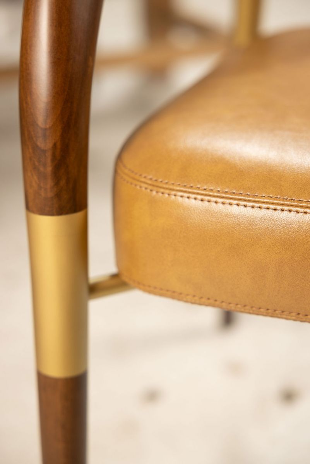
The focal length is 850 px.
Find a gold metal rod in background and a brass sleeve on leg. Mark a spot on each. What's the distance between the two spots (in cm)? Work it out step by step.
Gold metal rod in background: pixel (107, 285), depth ≈ 56.1 cm
Brass sleeve on leg: pixel (60, 292), depth ≈ 53.3 cm
Offset across the image ≈ 2.8 cm
Depth offset = 56.1 - 53.3 = 2.8 cm
Total distance = √(offset across the image² + depth offset²) = √(2.8² + 2.8²) = 4.0 cm
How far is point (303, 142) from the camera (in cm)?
49.6
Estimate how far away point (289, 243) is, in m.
0.47
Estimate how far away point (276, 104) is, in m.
0.54
